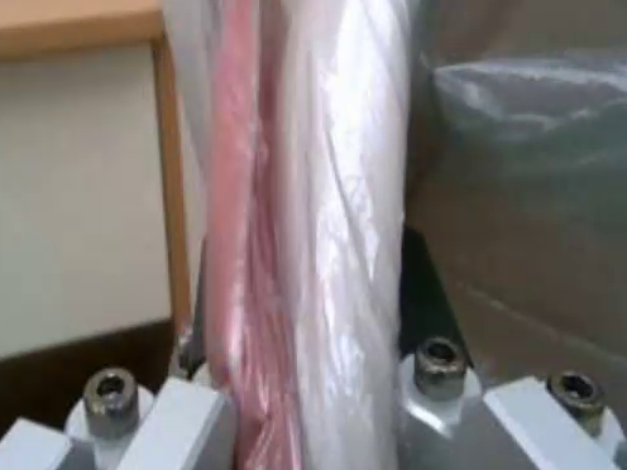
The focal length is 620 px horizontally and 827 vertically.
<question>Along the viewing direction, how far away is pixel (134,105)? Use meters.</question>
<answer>0.372 meters.</answer>
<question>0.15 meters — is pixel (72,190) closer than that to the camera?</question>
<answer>No.</answer>
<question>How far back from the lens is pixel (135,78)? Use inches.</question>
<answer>14.5 inches.</answer>
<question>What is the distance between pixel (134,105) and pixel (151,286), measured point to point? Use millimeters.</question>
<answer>95 millimeters.</answer>
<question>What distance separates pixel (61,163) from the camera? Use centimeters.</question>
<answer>36.3 centimeters.</answer>
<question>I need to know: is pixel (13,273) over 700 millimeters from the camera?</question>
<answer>No.</answer>
